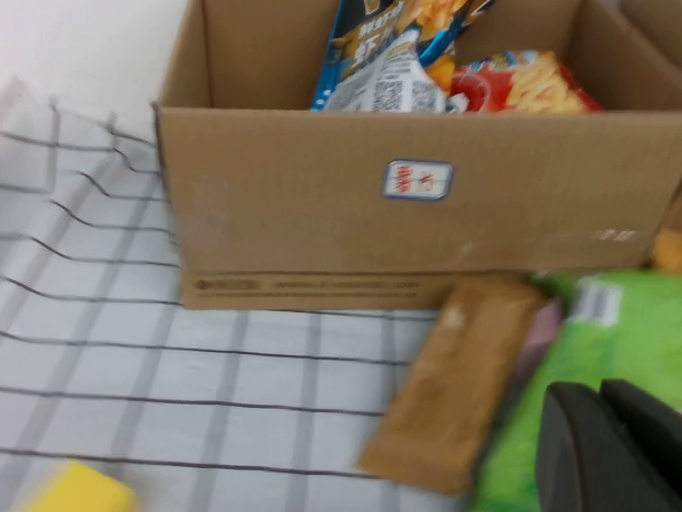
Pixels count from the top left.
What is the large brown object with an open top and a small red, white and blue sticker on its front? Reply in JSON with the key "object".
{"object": "cardboard box"}
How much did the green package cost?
The photo can't show that.
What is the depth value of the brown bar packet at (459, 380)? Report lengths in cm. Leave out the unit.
36.4
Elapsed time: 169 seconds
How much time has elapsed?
169 seconds
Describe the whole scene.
An open cardboard box holding colourful snack packets sits on a white cloth with a dark grid pattern. In front of it are a flat brown packet and a bright green package, with a dark gripper at the lower right. Something yellow and blurry shows at the lower left.
